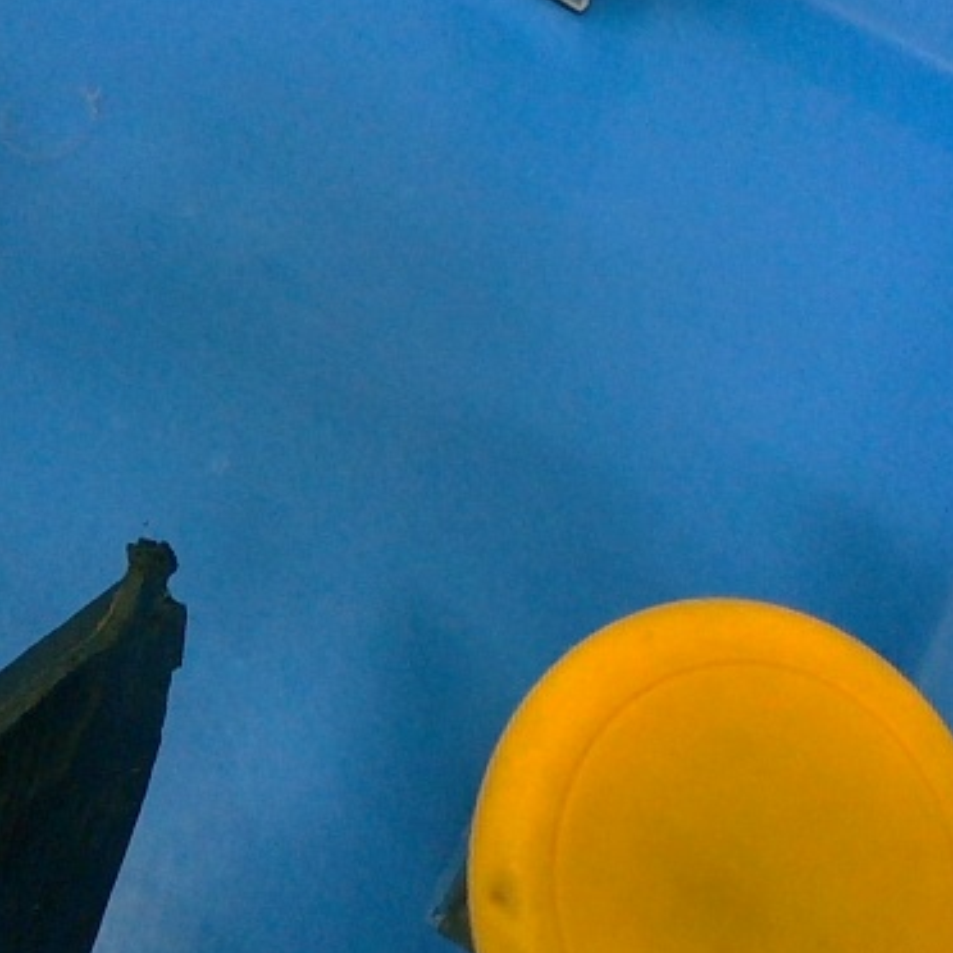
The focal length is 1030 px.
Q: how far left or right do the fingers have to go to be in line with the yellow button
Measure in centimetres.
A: 0.8 centimetres to the right, roughly.
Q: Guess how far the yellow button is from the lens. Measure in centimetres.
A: Roughly 7.3 centimetres.
